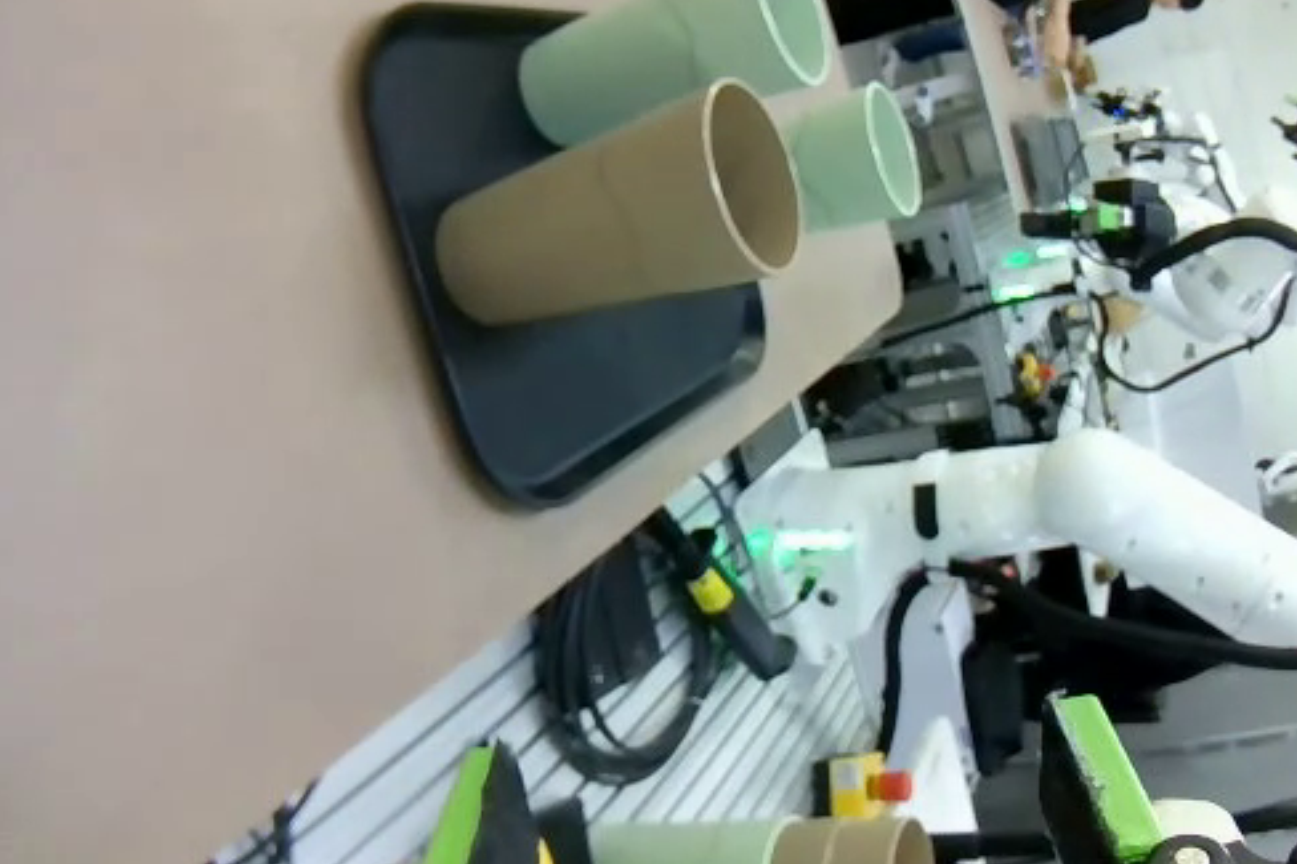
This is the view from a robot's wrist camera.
The width across the tan cup @ (679, 203) works out to 7.2 cm.
Taking its longest dimension, the tan cup @ (679, 203) measures about 17.1 cm.
